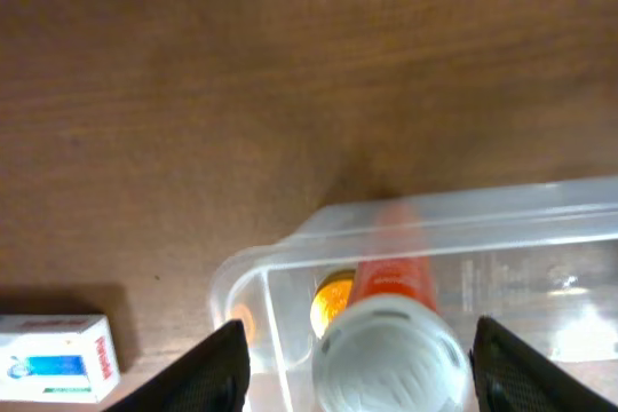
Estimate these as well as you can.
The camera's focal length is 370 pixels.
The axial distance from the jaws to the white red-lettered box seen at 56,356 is 9.0 centimeters.
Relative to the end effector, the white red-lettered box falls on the left.
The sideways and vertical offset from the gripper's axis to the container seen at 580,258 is 12.5 centimeters right and 4.8 centimeters down.
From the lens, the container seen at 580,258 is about 21.2 centimeters away.
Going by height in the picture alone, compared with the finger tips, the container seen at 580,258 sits higher.
